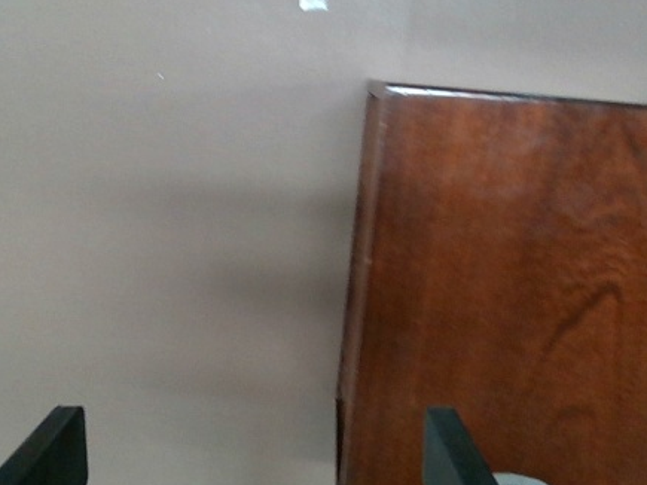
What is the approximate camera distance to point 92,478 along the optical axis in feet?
2.222

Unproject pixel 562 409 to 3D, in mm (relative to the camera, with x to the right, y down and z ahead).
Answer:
(162, 113, 408)

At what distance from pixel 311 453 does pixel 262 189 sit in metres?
0.306

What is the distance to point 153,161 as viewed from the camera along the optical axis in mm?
569

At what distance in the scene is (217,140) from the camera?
56.3cm

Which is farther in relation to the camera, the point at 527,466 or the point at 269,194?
the point at 269,194

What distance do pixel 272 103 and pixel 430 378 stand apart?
299 mm

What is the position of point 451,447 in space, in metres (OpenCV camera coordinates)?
(0.029, 0.046, 0.135)

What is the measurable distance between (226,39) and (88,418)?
1.474 feet

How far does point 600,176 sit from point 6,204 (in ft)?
1.805

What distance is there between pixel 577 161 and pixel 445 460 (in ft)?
0.905

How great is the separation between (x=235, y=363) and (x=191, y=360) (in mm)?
49

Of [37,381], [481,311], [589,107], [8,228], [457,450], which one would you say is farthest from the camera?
[37,381]

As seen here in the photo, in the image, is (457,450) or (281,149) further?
(281,149)

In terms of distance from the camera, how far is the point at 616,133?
35.3cm

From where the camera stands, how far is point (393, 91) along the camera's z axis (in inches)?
13.63

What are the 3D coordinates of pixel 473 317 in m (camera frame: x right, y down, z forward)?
(0.098, 0.049, 0.388)

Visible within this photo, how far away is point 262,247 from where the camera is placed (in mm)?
594

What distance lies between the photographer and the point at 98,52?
0.540m

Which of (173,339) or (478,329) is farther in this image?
(173,339)

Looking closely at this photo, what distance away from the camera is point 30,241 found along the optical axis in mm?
595

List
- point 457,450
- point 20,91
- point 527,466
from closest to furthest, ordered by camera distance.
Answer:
1. point 457,450
2. point 527,466
3. point 20,91

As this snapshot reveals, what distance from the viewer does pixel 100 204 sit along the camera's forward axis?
58.3 centimetres
